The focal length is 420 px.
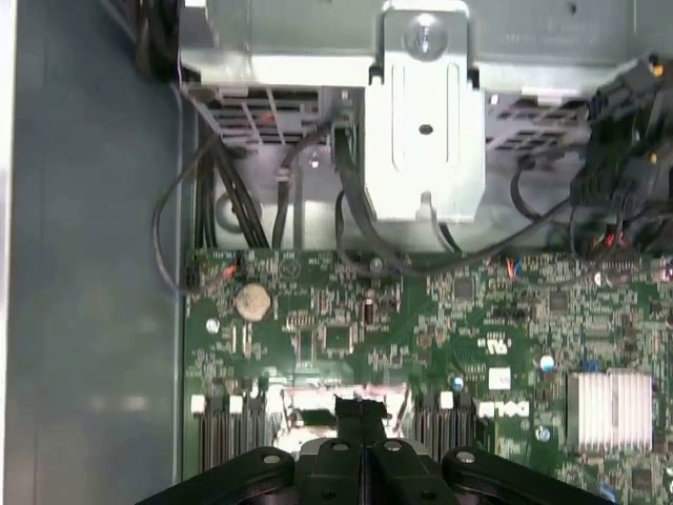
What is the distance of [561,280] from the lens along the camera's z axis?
250mm

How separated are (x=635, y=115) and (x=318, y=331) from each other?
18.5cm

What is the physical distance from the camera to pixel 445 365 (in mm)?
246

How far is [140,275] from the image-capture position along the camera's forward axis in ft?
0.614

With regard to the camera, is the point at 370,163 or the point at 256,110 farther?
the point at 256,110

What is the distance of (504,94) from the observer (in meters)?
0.172

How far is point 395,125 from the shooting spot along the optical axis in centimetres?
16.4

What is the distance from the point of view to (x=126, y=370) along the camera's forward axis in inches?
6.85

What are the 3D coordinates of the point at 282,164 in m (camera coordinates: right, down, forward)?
(-0.032, -0.058, 0.256)

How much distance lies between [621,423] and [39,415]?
286 mm

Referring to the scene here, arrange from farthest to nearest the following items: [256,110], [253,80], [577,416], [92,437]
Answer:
1. [577,416]
2. [256,110]
3. [253,80]
4. [92,437]

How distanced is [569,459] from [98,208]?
28.4 cm

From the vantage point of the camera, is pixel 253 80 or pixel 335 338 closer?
pixel 253 80

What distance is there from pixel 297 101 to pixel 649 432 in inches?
10.75

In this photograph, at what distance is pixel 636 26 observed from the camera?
0.170 meters

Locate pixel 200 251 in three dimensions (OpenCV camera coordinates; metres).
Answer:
(-0.078, -0.004, 0.243)

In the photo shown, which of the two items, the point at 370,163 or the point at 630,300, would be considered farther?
the point at 630,300

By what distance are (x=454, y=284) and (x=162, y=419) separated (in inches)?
7.00

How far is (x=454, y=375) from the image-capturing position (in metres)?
0.246

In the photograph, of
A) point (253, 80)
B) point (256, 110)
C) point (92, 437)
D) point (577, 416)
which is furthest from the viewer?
point (577, 416)

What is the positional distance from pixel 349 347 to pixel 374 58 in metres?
0.154

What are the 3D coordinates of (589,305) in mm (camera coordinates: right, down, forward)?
(154, 28, 250)

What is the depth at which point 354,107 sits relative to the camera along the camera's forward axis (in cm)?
18.2
